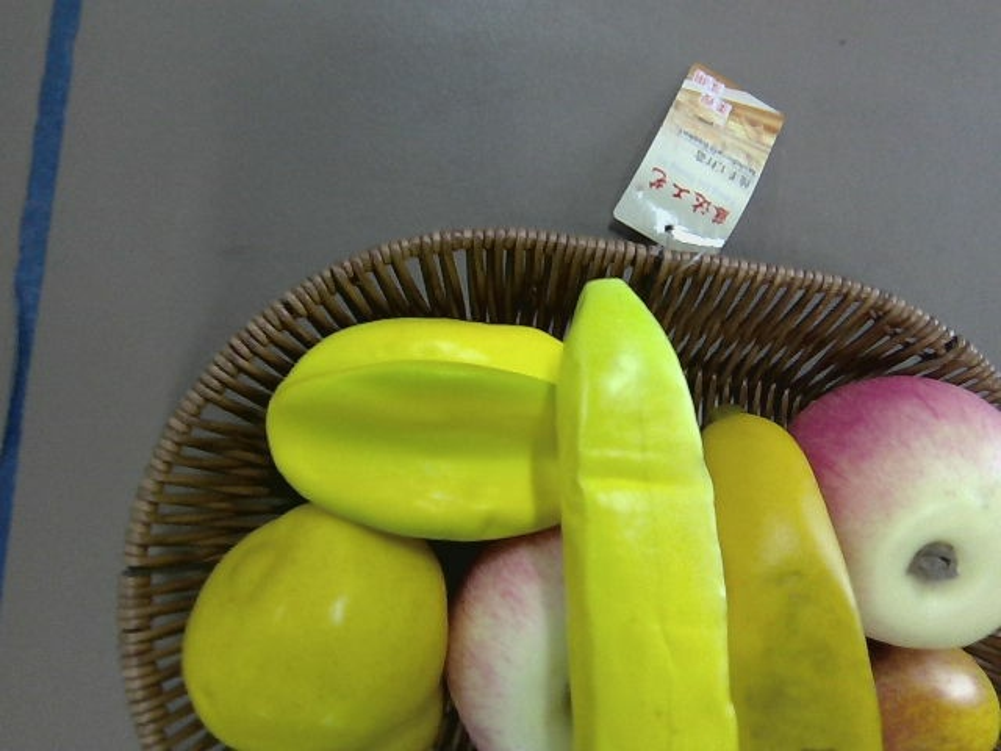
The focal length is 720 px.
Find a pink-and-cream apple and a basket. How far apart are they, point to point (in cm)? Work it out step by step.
Pink-and-cream apple: at (901, 449), depth ~ 20.4 cm
Basket: at (767, 337), depth ~ 25.6 cm
Difference across the image ~ 3.9 cm
Depth difference = 25.6 - 20.4 = 5.2 cm
Total distance = sqrt(difference across the image**2 + depth difference**2) = sqrt(3.9**2 + 5.2**2) = 6.5 cm
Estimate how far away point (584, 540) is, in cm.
16.7
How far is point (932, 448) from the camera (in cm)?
20.2
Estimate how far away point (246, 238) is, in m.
0.26
